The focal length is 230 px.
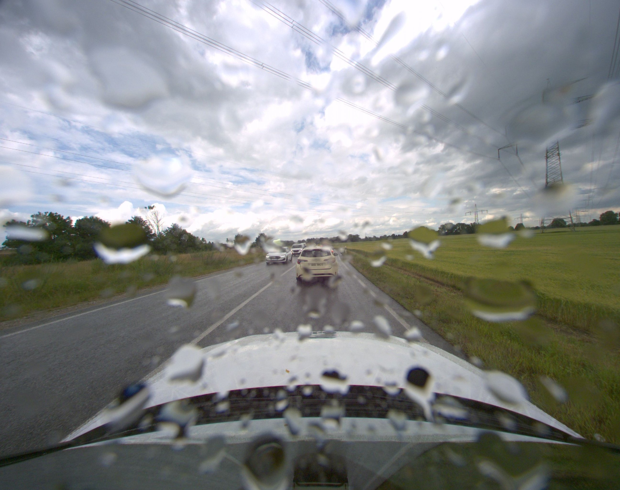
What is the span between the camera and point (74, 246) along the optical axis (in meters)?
49.8

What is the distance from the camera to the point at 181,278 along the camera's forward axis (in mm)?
12857

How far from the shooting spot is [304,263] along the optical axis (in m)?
8.94

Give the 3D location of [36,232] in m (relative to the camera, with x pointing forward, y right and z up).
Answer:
(49.23, -58.95, 2.32)

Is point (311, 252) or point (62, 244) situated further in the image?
point (62, 244)

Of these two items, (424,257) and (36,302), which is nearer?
(36,302)

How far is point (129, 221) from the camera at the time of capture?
7508 centimetres

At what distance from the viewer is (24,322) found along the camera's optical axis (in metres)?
5.02

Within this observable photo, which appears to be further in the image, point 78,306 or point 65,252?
point 65,252

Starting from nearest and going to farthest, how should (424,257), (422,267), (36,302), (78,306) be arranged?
1. (78,306)
2. (36,302)
3. (422,267)
4. (424,257)

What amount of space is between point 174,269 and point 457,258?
22.3 metres

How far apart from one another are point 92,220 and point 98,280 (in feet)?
215

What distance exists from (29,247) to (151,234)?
29409mm

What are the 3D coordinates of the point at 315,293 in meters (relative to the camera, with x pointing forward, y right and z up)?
(8.75, 0.03, -1.86)

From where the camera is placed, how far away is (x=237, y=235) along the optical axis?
249 ft

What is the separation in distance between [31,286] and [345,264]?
49.2ft

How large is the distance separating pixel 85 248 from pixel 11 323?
63199mm

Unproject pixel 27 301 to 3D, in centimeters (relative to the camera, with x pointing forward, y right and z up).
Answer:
(789, -977, -195)

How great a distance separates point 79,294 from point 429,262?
18.8m

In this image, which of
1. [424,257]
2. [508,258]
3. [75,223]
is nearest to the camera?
[508,258]

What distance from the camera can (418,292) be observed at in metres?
7.05

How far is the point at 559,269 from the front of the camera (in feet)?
37.3

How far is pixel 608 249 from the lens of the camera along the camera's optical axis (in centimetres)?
2129
